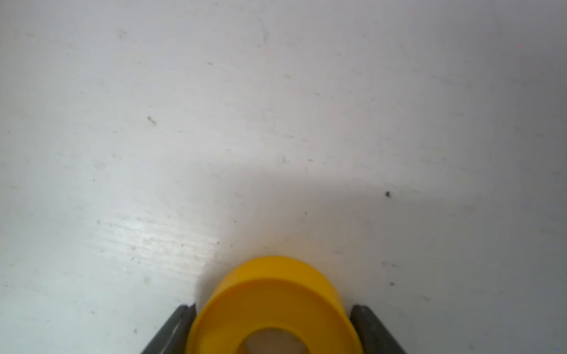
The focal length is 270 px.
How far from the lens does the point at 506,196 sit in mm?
95

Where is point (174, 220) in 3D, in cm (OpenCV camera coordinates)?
(-4.1, 1.5, 9.8)

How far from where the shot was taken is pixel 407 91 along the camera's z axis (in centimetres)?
9.1

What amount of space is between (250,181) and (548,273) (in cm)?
10.6

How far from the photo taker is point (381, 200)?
0.316 feet

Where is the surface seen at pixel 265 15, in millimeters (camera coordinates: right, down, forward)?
(-6, -51, 88)

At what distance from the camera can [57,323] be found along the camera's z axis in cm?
10.4

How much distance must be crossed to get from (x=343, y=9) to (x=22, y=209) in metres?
0.136

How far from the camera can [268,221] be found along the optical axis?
9.8 centimetres

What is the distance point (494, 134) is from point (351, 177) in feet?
0.158

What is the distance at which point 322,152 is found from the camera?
0.094 meters

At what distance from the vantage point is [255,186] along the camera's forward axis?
0.314 feet

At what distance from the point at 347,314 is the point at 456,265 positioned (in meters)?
0.041

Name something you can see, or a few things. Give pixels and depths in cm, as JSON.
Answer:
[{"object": "yellow spool", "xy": [274, 339], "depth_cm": 9.5}]

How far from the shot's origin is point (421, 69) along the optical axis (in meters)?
0.091
